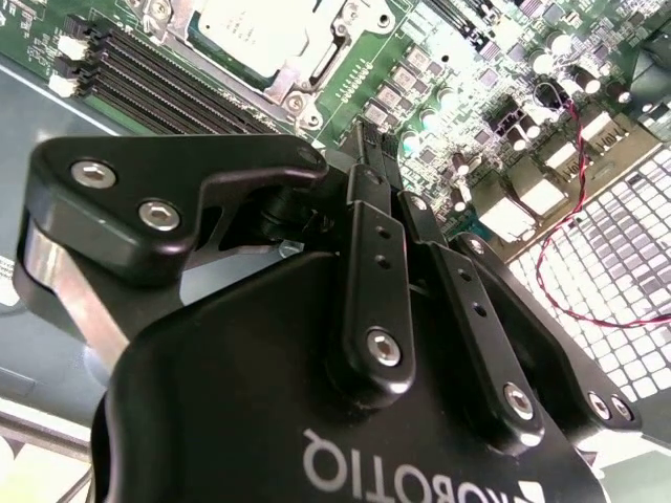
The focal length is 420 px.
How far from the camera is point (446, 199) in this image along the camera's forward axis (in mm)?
231

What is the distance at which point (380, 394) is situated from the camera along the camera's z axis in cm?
6.7

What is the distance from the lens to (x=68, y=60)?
0.184 m

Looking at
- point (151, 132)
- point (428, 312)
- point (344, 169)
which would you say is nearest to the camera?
point (428, 312)

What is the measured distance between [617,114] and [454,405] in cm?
17.7

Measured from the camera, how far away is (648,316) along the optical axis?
139 millimetres

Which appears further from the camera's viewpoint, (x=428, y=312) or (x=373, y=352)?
(x=428, y=312)

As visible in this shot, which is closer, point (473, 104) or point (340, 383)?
point (340, 383)

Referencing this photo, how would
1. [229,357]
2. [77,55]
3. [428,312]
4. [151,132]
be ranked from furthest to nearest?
[151,132] → [77,55] → [428,312] → [229,357]

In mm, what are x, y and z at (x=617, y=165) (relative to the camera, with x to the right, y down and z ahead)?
(124, -37, 180)

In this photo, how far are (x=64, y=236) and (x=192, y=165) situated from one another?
0.030 metres

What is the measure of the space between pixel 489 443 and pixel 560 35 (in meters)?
0.171

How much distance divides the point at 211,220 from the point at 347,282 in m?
0.040

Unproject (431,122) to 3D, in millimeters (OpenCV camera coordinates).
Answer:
(47, -61, 199)

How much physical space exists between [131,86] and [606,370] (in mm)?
236

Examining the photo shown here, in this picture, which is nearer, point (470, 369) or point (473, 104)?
point (470, 369)

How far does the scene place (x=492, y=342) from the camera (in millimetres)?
88

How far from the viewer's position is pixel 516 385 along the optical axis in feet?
0.263

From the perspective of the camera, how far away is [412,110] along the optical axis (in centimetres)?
20.1

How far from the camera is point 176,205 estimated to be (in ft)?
0.265

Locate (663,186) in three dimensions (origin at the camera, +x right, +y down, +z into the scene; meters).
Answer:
(0.128, -0.025, 0.159)

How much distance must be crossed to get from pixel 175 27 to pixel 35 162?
136 millimetres

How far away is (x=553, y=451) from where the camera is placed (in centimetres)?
8.2
